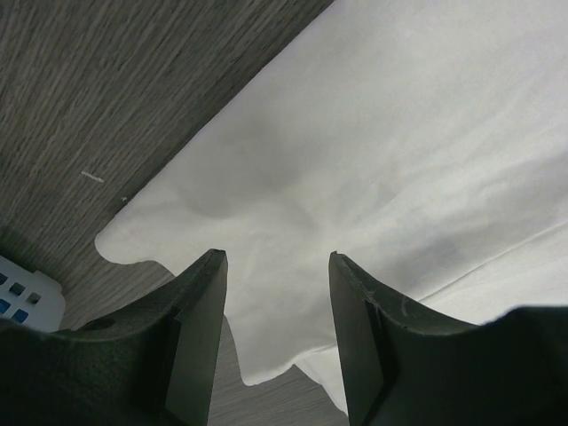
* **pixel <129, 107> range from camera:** 148 mm
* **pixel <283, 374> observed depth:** 267 mm
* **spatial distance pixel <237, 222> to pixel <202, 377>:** 87 mm
